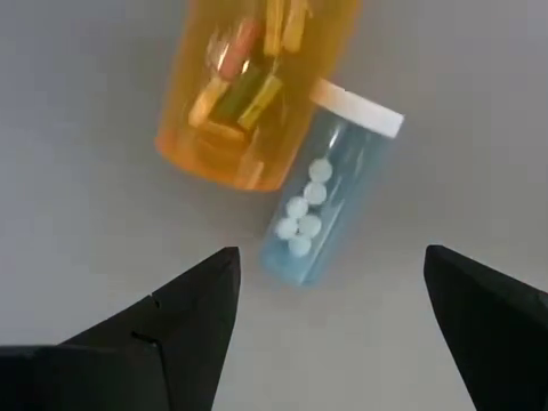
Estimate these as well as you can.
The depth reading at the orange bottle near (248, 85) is ten centimetres.
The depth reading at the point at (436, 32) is eleven centimetres.
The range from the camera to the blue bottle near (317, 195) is thirteen centimetres.
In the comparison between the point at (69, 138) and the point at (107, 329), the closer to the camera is the point at (107, 329).
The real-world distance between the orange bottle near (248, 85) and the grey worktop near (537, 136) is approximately ten centimetres.
